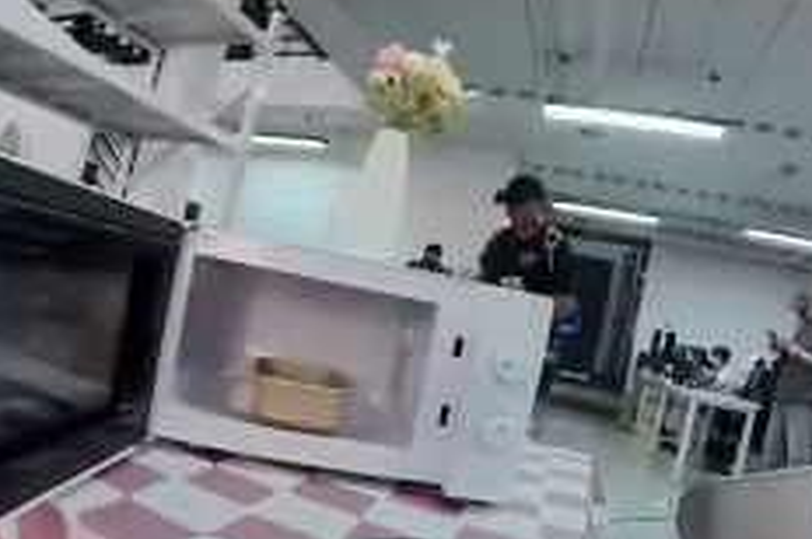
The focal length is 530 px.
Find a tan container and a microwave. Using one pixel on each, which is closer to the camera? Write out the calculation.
Tan container: pixel (299, 397), depth ≈ 56.7 cm
Microwave: pixel (5, 323), depth ≈ 29.4 cm
Depths: 29.4 < 56.7
Closer to the camera: microwave
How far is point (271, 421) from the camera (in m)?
0.571
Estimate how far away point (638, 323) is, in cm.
453.2
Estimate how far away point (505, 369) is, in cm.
55.3
